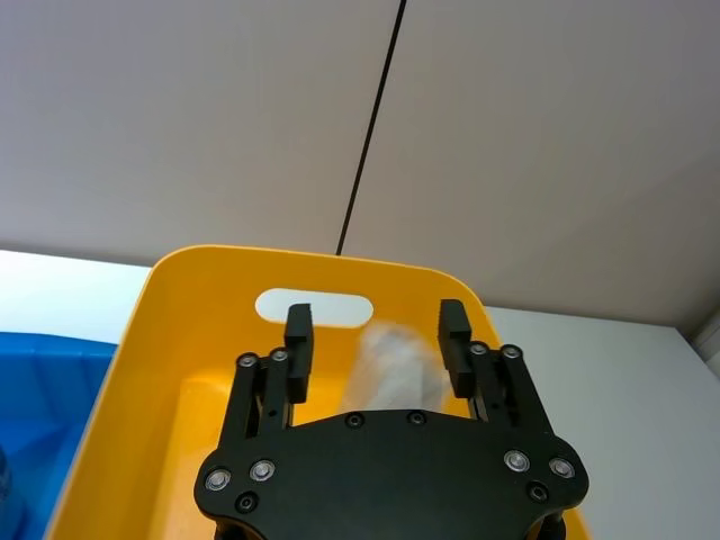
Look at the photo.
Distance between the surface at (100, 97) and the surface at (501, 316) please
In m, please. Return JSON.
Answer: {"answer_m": 0.403}
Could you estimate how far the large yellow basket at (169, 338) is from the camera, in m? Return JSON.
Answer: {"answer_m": 0.259}
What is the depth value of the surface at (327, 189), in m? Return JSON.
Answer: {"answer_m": 0.385}
